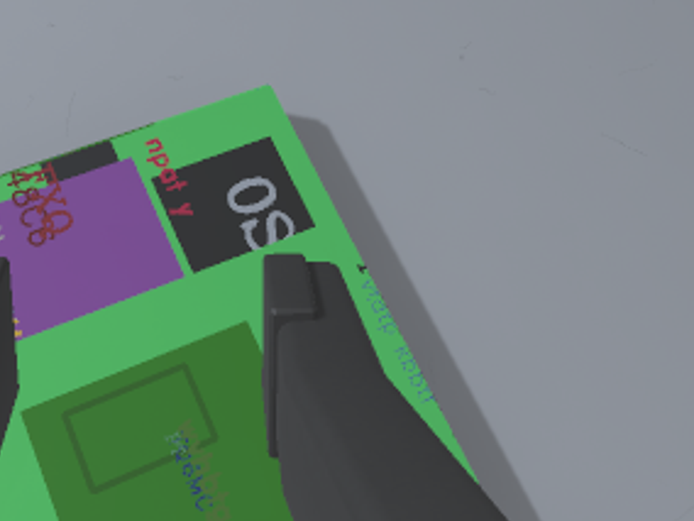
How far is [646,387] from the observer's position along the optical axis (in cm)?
23.1

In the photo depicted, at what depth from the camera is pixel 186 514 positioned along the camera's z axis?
7.44 inches

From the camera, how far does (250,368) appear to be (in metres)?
0.201

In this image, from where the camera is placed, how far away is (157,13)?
0.783 feet

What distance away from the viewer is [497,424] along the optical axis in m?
0.221

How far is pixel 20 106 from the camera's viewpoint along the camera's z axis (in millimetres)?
223

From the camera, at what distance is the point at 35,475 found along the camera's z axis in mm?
185
